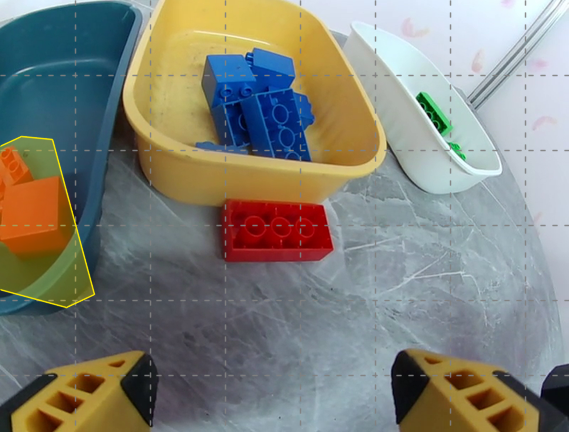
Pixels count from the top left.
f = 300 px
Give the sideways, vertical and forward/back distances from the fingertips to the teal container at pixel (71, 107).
6.4 inches left, 3.3 inches up and 5.6 inches forward

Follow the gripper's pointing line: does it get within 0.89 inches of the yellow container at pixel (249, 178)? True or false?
False

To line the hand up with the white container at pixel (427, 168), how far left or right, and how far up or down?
5.6 inches right and 0.6 inches up

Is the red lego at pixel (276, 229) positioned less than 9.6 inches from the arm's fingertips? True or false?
True

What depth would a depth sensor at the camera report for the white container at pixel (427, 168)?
9.9 inches

